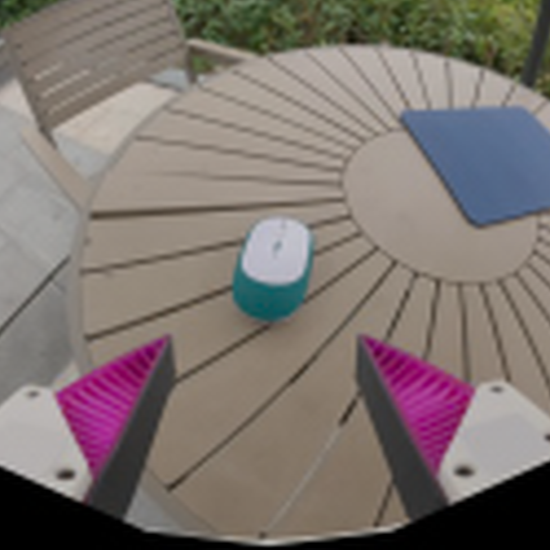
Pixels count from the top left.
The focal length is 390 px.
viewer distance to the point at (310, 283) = 32.5 cm
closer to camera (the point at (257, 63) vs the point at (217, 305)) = the point at (217, 305)
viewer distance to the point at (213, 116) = 47.1 cm
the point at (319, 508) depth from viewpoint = 22.2 cm
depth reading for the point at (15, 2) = 186.6 cm
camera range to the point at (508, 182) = 38.9 cm
